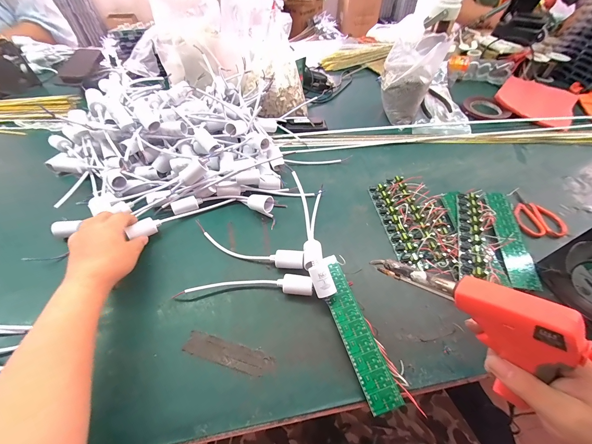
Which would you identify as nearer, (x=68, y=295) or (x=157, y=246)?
(x=68, y=295)

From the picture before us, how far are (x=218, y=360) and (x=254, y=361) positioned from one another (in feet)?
0.153

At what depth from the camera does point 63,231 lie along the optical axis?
42.6cm

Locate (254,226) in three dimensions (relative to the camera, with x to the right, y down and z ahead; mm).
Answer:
(-76, 9, 466)

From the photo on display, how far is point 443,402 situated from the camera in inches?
18.11

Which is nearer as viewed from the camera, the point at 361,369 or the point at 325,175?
the point at 361,369

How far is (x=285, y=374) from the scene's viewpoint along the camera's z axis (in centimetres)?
32.5

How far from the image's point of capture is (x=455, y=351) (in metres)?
0.338

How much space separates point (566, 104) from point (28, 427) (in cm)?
117.3

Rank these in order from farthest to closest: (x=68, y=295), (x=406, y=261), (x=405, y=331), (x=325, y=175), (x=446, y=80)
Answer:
1. (x=446, y=80)
2. (x=325, y=175)
3. (x=406, y=261)
4. (x=405, y=331)
5. (x=68, y=295)

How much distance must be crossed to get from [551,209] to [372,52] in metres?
0.747

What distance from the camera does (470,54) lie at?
2.656 ft

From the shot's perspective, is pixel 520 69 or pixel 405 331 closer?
pixel 405 331

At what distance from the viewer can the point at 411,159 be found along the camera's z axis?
1.881 feet

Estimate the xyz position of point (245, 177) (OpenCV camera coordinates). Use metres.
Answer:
(-0.094, -0.082, 0.474)

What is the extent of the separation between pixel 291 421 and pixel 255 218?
12.14 inches

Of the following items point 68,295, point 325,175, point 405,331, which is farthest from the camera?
point 325,175

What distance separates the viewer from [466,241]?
0.413m

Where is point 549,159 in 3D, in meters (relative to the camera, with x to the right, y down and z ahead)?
(0.559, -0.138, 0.563)

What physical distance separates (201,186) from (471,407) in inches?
25.52

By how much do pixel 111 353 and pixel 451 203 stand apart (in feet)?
1.925

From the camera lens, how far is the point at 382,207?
486 millimetres

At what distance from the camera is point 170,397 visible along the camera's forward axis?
308mm
